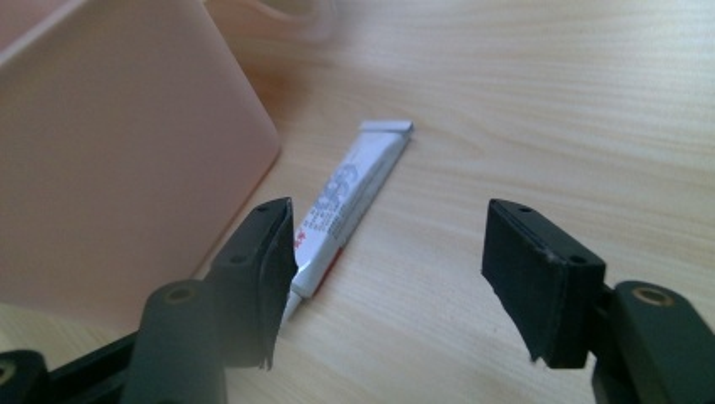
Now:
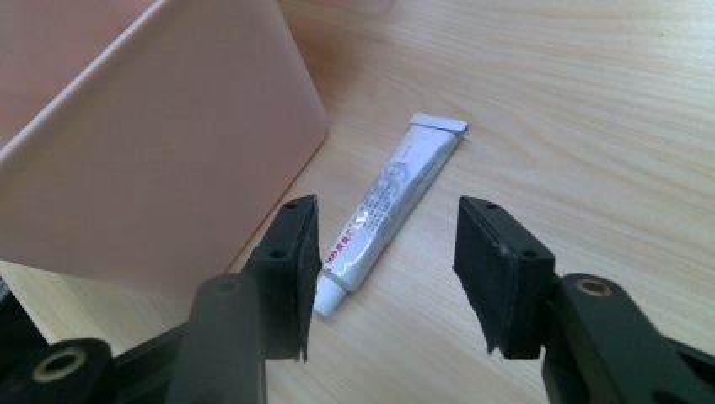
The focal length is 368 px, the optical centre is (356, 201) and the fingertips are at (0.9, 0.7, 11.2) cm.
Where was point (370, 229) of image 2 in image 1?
[321, 230]
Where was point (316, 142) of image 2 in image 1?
[268, 158]
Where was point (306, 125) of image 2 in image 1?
[255, 139]
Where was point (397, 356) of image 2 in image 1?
[360, 361]
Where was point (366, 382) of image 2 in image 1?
[327, 394]
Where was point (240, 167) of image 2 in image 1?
[184, 179]
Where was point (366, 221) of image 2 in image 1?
[317, 223]
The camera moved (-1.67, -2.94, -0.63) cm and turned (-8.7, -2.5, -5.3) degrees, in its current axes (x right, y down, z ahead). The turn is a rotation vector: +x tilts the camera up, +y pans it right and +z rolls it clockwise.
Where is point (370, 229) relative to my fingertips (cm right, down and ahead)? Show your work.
Same point in image 1: (321, 230)
Lens distortion: small
Corrected for the turn = (321, 230) rotated by (8.7, 2.5, 5.3) degrees = (337, 171)
Parallax in y = 171 - 229 = -58 px
Pixels from centre = 171 - 201 = -30 px
Depth = (focal length × move down - pixels from centre × move ahead) / parallax = (368 × (-2.94) - (-30) × (-0.63)) / (-58) = (-1081.92 - 18.9) / (-58) = -1100.82 / (-58) = 19.0 cm
Right of the camera = (x - centre x) × depth / focal length = (370 - 356) × 19.0 / 368 = 0.7 cm
Down from the camera = (y - centre y) × depth / focal length = (229 - 201) × 19.0 / 368 = 1.4 cm
From the fingertips = (right, down, depth) - fingertips = (0.7, 1.4, 19.0) - (0.9, 0.7, 11.2) = (-0.2, 0.7, 7.8) cm
Between the fingers? no
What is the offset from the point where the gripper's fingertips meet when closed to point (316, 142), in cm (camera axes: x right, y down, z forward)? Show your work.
Same point in image 1: (268, 158)
Lens distortion: small
Corrected for the turn = (268, 158) rotated by (8.7, 2.5, 5.3) degrees = (289, 93)
Parallax in y = 93 - 142 = -49 px
Pixels from centre = 93 - 201 = -108 px
Depth = (focal length × move down - pixels from centre × move ahead) / parallax = (368 × (-2.94) - (-108) × (-0.63)) / (-49) = (-1081.92 - 68.04) / (-49) = -1149.96 / (-49) = 23.5 cm
Right of the camera = (x - centre x) × depth / focal length = (316 - 356) × 23.5 / 368 = -2.6 cm
Down from the camera = (y - centre y) × depth / focal length = (142 - 201) × 23.5 / 368 = -3.8 cm
From the fingertips = (right, down, depth) - fingertips = (-2.6, -3.8, 23.5) - (0.9, 0.7, 11.2) = (-3.5, -4.5, 12.3) cm
Between the fingers? no
